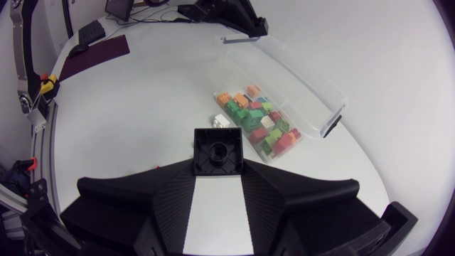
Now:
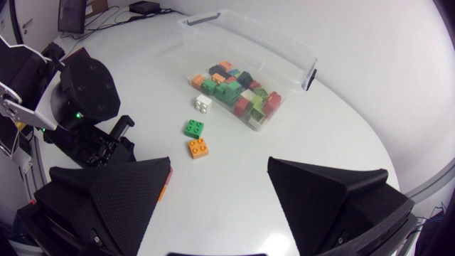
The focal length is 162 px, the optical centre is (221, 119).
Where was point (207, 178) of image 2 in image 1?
[202, 196]
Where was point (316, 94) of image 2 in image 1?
[336, 140]
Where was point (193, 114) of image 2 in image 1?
hidden
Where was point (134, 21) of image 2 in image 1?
[179, 23]
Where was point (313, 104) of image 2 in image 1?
[331, 149]
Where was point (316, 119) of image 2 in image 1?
[330, 166]
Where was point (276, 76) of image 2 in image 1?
[296, 117]
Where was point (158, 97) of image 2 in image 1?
[181, 104]
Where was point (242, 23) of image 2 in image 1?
[280, 51]
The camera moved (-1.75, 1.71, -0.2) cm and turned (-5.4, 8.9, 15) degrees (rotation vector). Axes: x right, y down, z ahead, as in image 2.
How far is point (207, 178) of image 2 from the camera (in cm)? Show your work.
Same point in image 1: (202, 196)
Lens distortion: too large to triangulate
Depth ≈ 28.9 cm
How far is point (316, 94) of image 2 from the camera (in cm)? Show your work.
Same point in image 1: (336, 140)
Lens distortion: too large to triangulate
Depth ≈ 49.3 cm
